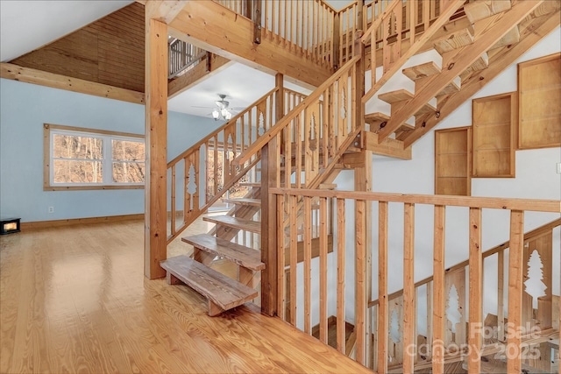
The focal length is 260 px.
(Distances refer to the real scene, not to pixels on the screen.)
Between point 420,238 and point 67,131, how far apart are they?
6.16 metres

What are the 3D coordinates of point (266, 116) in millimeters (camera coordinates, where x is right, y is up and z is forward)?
(-200, 971, 3602)

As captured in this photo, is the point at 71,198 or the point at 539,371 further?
the point at 71,198

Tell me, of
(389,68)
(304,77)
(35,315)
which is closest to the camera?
(35,315)

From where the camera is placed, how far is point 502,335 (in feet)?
7.37

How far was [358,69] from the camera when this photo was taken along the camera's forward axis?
9.22 feet

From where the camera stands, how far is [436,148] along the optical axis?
11.7ft

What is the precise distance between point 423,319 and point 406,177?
2.01 metres

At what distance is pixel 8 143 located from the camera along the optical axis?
13.6ft

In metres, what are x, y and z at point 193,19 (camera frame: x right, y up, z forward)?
(-0.86, 1.65, 2.57)

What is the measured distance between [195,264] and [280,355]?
1150 mm

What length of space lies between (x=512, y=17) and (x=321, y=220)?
2238mm

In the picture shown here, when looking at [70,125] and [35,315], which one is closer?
[35,315]

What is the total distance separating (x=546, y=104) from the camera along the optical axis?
2.81m

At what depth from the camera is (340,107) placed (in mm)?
2650

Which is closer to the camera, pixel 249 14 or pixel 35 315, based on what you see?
pixel 35 315

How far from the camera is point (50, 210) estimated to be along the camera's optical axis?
4.55m

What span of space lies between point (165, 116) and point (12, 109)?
12.5 ft

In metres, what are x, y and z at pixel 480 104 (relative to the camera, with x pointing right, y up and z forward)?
(2.50, 1.03, 3.25)

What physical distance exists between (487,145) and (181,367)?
3.87 metres

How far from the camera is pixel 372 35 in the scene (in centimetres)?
259

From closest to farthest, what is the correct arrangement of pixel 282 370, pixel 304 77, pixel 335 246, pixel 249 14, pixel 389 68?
pixel 282 370 → pixel 389 68 → pixel 249 14 → pixel 304 77 → pixel 335 246

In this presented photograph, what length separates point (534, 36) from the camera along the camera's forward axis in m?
2.76
